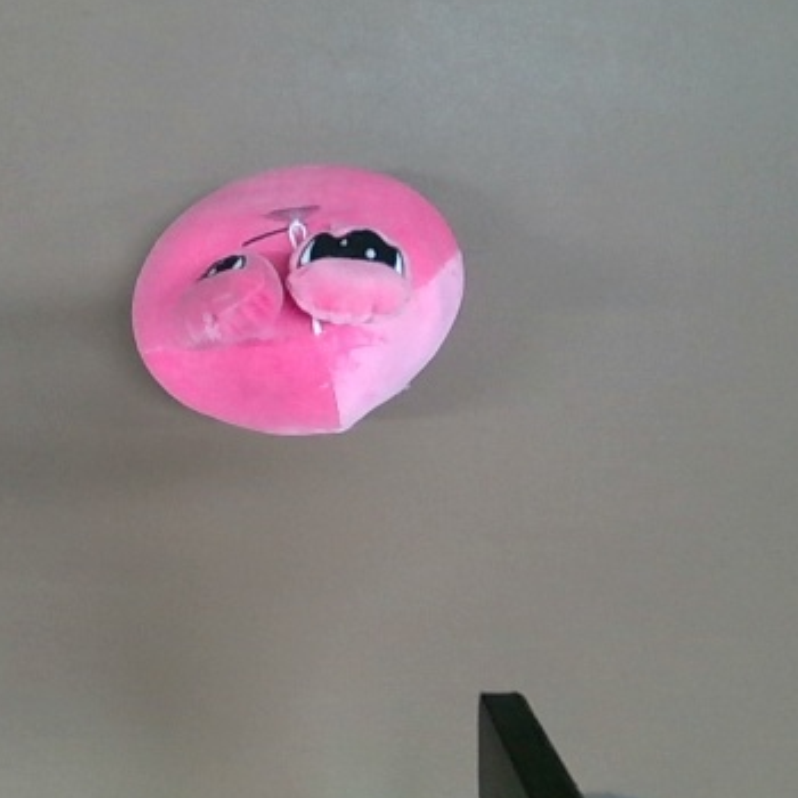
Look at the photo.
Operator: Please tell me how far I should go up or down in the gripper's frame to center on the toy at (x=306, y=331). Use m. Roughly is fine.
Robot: 0.06 m up
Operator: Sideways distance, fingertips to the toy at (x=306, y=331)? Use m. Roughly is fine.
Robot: 0.03 m to the right
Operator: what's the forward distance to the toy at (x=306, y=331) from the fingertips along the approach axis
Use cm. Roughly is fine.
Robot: approx. 28 cm
